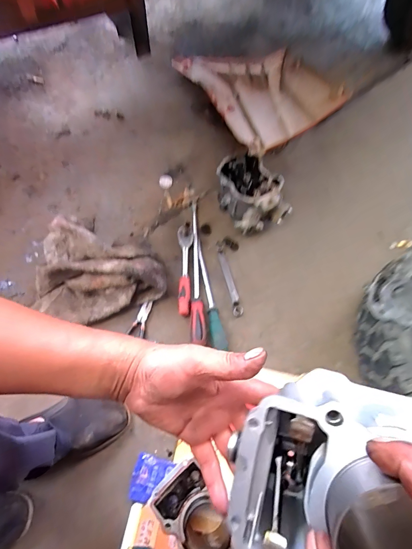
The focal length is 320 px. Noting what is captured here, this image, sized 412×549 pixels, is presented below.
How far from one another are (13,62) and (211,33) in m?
0.74

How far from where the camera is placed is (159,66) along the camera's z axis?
1141mm

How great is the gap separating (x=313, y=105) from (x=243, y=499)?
1.15m

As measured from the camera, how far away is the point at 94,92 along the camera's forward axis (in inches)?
41.41

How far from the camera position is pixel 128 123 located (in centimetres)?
101.8

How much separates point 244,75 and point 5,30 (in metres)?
0.80

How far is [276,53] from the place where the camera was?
117.0cm

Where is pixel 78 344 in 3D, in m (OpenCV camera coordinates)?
(-0.115, 0.063, 0.288)

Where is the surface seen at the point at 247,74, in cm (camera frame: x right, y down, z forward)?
(14.6, -71.0, 113.3)

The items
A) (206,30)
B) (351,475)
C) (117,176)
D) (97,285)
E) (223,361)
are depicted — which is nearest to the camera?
(351,475)

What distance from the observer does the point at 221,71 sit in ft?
3.61

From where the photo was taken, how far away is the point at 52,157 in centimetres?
93.8

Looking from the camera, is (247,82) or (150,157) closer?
(150,157)

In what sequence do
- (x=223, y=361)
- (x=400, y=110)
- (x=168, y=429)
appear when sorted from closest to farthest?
(x=223, y=361) → (x=168, y=429) → (x=400, y=110)

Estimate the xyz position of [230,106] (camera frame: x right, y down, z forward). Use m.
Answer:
(0.081, -0.548, 1.042)

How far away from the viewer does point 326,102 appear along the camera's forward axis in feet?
3.44

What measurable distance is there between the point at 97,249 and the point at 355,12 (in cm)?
172.4

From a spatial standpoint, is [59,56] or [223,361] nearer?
[223,361]

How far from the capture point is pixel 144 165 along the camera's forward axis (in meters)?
0.90

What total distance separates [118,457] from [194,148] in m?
0.87

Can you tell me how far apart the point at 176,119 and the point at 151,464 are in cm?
99.8

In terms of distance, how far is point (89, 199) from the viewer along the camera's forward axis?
0.86m

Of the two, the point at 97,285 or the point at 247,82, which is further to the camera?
the point at 247,82
